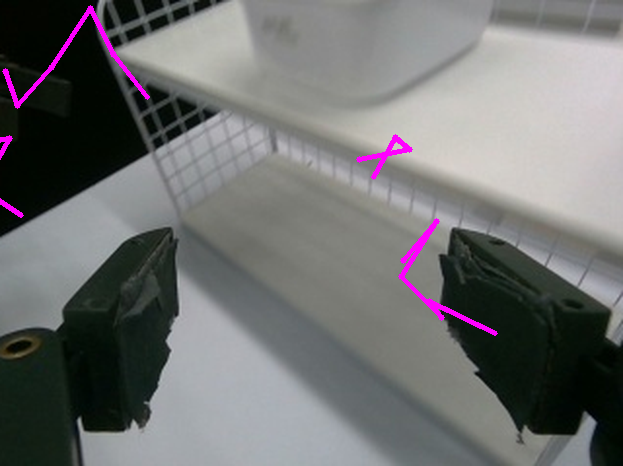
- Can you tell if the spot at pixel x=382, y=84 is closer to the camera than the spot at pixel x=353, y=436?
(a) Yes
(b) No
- a
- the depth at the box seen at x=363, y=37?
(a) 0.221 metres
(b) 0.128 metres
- a
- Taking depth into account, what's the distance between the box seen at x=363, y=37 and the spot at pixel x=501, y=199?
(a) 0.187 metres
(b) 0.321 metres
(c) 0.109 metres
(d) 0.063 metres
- c
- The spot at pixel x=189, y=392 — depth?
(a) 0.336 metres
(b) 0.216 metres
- a
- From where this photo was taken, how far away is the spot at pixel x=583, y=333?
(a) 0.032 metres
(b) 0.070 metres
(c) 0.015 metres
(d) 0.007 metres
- b
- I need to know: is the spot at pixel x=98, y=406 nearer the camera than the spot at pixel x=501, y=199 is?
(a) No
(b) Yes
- b
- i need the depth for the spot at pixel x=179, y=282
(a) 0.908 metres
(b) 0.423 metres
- b
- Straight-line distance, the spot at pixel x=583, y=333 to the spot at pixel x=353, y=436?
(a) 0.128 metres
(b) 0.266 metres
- b
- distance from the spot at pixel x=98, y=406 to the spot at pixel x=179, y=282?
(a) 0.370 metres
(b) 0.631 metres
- a
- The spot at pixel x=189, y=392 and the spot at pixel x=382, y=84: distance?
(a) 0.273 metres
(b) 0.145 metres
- a
